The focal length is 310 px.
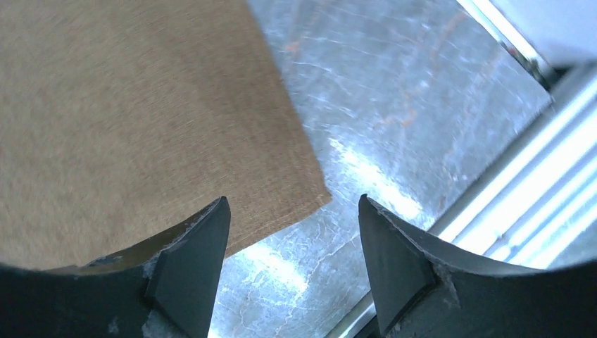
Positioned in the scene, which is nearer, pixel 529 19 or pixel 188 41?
pixel 188 41

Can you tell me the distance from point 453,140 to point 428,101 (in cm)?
3.7

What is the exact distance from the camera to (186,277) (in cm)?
9.1

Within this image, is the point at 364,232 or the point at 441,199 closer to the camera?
the point at 364,232

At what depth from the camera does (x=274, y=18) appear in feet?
0.70

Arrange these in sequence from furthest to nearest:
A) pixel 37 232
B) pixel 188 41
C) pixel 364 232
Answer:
pixel 37 232 > pixel 188 41 > pixel 364 232

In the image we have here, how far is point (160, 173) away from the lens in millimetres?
232

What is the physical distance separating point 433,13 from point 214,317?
0.969 feet

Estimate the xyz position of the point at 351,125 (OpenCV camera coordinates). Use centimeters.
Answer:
(4.1, -3.4, 23.0)

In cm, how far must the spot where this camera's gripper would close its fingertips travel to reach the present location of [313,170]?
8.9

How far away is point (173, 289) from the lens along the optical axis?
81mm

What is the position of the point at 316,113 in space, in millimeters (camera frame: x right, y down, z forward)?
(15, -43, 228)

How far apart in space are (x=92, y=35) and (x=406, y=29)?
0.22 meters

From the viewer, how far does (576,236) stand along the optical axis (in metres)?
0.25

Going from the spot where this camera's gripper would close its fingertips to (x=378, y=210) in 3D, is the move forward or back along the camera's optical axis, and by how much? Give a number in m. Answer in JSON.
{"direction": "back", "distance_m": 0.028}

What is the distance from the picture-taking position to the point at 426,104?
0.23m

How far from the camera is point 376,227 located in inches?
4.62

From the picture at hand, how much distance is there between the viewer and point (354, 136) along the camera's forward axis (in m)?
0.23

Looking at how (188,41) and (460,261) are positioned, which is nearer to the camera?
(460,261)

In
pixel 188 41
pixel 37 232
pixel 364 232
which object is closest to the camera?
pixel 364 232

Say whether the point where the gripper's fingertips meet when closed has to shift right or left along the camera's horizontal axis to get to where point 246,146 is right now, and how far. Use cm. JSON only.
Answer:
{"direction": "left", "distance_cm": 3.7}

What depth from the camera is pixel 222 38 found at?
21.5cm

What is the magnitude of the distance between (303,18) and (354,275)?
0.20 metres

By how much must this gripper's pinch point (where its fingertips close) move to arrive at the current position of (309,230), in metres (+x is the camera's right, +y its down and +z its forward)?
(0.012, 0.032, 0.097)

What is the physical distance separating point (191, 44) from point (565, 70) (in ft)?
1.02

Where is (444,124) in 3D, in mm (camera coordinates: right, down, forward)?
(113, -35, 232)

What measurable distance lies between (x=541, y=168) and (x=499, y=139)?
0.04 m
